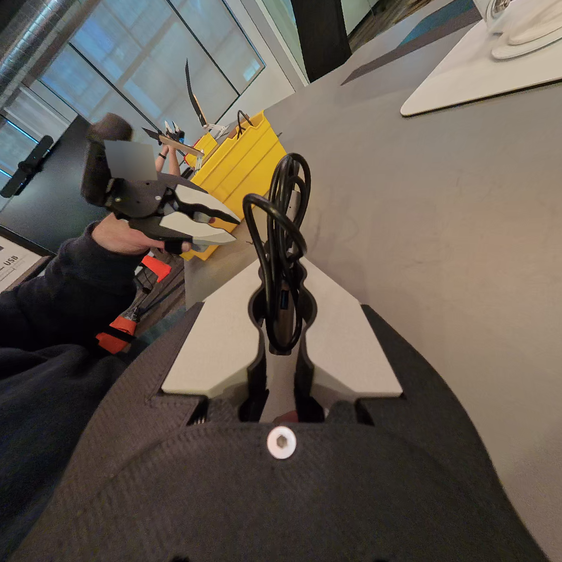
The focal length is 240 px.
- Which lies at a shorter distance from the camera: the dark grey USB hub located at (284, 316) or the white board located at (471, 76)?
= dark grey USB hub
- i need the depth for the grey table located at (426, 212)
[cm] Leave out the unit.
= 18.6
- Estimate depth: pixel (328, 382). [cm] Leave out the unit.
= 6.7
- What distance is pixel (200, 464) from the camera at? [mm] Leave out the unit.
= 46
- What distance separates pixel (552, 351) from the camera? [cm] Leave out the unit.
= 10.1
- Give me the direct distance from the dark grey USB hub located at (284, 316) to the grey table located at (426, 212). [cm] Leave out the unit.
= 14.9
